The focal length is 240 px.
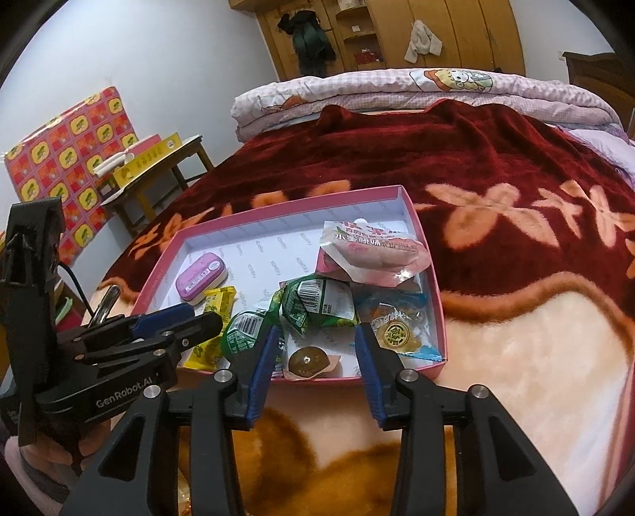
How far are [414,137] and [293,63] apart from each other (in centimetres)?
315.0

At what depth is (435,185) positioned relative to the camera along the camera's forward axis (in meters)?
0.274

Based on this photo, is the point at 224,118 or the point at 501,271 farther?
the point at 224,118

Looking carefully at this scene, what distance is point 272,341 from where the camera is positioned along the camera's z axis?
0.104 metres

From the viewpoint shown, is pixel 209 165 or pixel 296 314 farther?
pixel 209 165

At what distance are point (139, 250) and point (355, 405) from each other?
0.425 m

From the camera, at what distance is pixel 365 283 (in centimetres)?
13.8

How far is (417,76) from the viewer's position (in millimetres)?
644

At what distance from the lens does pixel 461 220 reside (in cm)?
20.6

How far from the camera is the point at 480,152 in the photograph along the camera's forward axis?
31.3cm

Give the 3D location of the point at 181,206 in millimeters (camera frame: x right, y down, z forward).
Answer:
(-302, -134, 470)

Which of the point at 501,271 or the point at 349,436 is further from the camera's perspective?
the point at 501,271

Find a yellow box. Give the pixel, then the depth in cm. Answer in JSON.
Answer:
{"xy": [146, 162], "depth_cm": 94.7}

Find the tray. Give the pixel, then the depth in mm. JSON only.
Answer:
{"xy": [317, 380], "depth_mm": 120}

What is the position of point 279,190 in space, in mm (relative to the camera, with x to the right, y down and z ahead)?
(-57, -113, 347)

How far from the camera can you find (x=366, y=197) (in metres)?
0.229

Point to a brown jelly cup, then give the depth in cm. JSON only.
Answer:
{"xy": [307, 361], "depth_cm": 13.3}

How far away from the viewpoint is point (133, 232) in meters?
1.135

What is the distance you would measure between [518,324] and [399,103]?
879mm

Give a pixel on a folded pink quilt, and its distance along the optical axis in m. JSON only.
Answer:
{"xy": [397, 95], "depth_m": 0.704}

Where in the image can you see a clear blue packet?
(397, 333)
